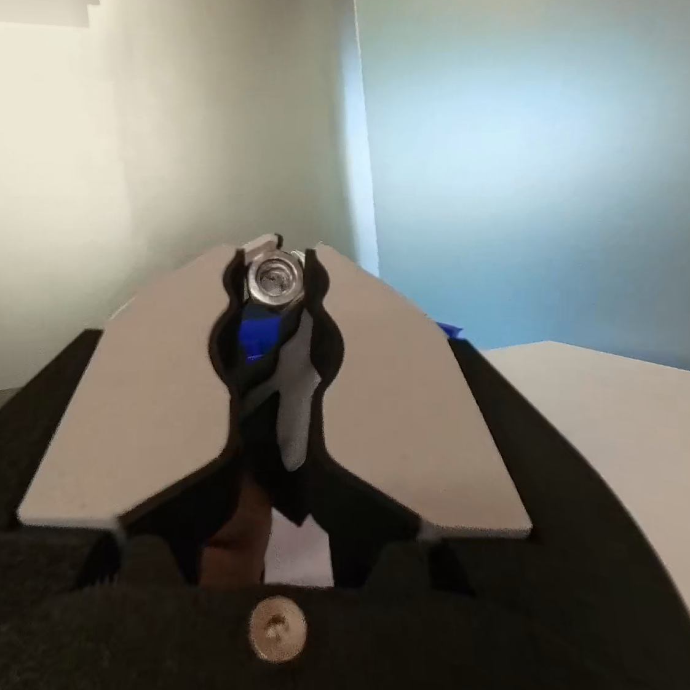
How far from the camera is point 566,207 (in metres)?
0.757

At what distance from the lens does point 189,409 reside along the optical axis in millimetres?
76

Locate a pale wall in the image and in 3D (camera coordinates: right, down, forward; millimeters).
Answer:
(548, 106), at (297, -364, 748)

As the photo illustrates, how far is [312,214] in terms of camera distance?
1.427 m

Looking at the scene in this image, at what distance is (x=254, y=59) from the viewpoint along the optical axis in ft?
4.230

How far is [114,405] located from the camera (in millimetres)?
74

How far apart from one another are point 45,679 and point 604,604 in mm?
58

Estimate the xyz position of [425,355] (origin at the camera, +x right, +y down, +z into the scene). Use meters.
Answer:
(0.013, 0.001, 0.092)

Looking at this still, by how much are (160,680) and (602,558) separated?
51 millimetres

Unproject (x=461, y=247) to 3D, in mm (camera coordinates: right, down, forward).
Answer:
(228, -210, 1034)

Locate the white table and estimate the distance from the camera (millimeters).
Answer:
(644,426), 468 millimeters

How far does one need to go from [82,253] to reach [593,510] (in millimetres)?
1386

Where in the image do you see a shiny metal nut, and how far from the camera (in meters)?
[275, 277], 0.143 meters

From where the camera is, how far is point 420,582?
0.062m

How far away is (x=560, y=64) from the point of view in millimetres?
710

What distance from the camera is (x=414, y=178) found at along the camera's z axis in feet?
3.813
